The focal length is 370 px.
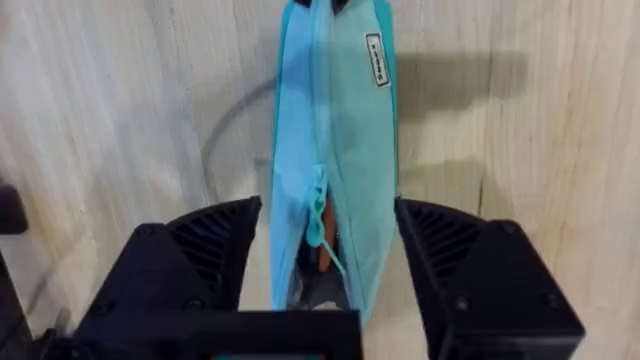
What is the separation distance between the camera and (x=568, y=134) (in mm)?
273

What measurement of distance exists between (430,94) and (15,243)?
408 millimetres

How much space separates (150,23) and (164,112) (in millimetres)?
68

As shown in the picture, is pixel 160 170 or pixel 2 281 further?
pixel 2 281

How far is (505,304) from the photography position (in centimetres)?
11.5

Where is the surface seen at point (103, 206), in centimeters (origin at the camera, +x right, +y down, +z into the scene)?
(-20.0, 2.9, 33.1)

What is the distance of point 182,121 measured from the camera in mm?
299

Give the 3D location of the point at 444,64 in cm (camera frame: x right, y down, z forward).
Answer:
(8.7, -8.0, 26.7)

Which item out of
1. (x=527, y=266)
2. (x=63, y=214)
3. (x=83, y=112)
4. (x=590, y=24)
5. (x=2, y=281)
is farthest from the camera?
(x=2, y=281)

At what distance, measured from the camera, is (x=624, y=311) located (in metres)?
0.312

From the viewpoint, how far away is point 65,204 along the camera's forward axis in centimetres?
33.5

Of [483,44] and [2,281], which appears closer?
[483,44]

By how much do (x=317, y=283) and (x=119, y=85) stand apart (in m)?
0.224

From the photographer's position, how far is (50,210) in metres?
0.339

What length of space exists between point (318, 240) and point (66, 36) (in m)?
0.262

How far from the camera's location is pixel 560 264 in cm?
30.5

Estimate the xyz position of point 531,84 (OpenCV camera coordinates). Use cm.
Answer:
(15.0, -6.6, 26.5)

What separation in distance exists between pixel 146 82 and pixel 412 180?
22.7 cm

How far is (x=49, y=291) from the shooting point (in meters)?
0.369

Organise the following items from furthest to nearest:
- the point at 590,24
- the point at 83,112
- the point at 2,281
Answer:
the point at 2,281
the point at 83,112
the point at 590,24

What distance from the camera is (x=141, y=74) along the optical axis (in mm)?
291

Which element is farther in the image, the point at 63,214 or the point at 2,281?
the point at 2,281

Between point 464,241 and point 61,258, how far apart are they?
377 millimetres
